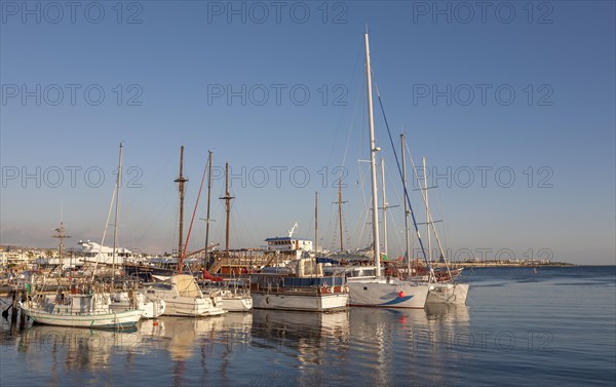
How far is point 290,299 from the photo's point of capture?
4816cm

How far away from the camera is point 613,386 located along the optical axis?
20.1 metres

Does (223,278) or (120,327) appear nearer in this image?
(120,327)

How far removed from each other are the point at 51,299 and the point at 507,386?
34.5 metres

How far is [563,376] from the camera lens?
2172 cm

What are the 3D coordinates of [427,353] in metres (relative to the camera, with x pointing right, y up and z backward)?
(6.29, -8.42, -26.27)

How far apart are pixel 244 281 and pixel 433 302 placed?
2087 cm

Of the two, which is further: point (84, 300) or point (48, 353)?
point (84, 300)

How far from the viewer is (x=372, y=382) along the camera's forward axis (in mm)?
20141

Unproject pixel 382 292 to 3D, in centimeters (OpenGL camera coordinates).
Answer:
(745, -986, -5000)

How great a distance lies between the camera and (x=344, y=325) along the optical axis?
1473 inches

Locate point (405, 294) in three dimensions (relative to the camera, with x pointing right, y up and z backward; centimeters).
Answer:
(949, -985, -4891)

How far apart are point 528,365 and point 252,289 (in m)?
32.2

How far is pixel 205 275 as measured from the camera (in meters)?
59.1

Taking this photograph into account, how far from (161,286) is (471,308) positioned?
103 ft

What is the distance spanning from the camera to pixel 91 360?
24.7 m

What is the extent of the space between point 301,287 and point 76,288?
19689mm

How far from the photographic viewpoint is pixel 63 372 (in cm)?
2236

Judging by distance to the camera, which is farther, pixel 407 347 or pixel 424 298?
pixel 424 298

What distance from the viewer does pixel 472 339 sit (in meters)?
31.3

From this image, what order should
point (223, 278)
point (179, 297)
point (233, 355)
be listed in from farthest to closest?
point (223, 278)
point (179, 297)
point (233, 355)

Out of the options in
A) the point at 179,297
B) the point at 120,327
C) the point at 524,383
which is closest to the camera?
the point at 524,383

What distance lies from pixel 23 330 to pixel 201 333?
13.7 metres
